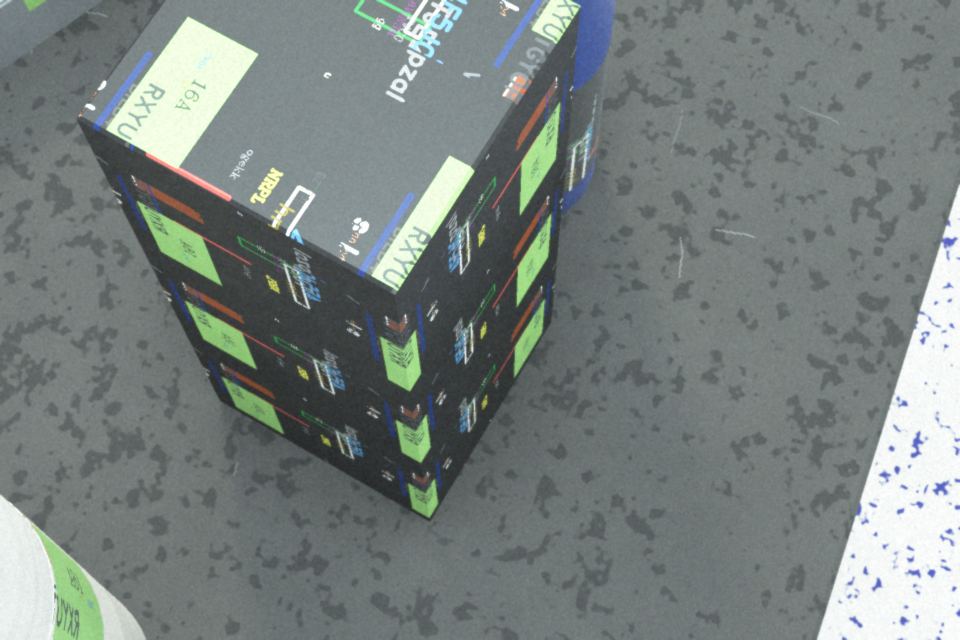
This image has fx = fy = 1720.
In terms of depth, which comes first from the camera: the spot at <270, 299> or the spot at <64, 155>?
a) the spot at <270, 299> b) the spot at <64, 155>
a)
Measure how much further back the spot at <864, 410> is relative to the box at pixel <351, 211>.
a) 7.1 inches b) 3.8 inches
a)
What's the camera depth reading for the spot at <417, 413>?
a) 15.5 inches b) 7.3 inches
a)
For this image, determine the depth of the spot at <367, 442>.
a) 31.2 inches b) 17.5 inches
b)
